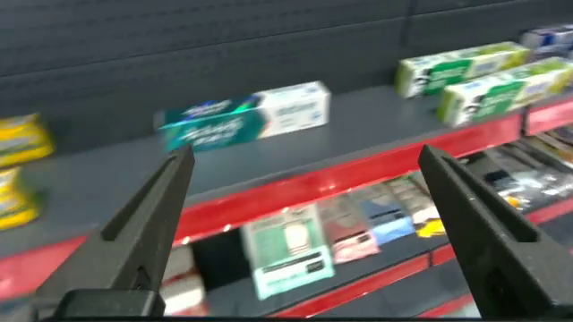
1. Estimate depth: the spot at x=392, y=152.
about 37.8 cm
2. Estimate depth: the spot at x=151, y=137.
about 43.1 cm
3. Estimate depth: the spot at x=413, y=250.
about 73.1 cm
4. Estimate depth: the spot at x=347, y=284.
about 67.4 cm
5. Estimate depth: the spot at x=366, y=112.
about 44.9 cm
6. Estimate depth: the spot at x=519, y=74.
about 39.9 cm
